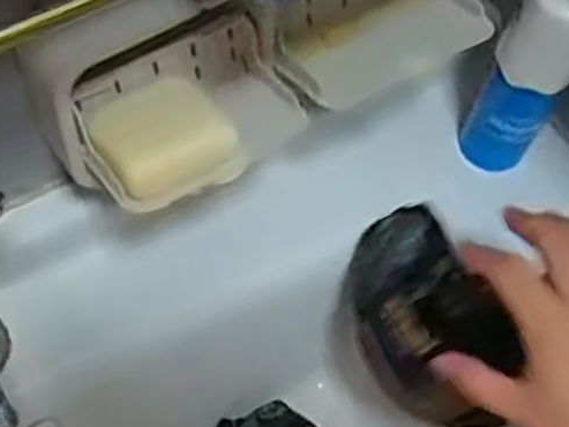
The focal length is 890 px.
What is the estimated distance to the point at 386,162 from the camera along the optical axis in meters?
0.681

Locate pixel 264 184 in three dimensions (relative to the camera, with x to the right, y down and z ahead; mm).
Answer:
(-16, -22, 679)

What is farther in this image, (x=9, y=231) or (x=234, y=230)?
(x=234, y=230)

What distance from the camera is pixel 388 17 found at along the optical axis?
1.849 feet

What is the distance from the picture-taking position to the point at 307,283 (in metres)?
0.690

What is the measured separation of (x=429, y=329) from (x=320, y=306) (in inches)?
5.44

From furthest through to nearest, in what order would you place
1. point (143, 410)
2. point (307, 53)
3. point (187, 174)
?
1. point (143, 410)
2. point (307, 53)
3. point (187, 174)

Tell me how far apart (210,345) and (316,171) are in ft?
0.503

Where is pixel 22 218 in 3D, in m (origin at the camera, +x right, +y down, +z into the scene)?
(-0.170, 0.003, 0.569)

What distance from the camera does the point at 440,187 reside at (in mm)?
686

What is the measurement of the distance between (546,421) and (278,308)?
0.913 ft

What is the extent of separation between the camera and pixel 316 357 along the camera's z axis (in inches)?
27.16

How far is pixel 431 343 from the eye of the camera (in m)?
0.564

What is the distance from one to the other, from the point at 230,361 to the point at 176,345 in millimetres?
44

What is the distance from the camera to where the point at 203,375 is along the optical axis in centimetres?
67.1

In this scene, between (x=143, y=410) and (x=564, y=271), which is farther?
(x=143, y=410)

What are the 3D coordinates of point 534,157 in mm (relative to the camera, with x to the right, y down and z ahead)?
(183, -40, 700)

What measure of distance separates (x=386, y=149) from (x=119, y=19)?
275 millimetres

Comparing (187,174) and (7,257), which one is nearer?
(187,174)

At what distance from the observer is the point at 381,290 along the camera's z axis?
580mm

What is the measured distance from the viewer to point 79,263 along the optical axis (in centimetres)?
60.5

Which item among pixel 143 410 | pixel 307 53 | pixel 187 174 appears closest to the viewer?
pixel 187 174

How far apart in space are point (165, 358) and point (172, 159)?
240 mm
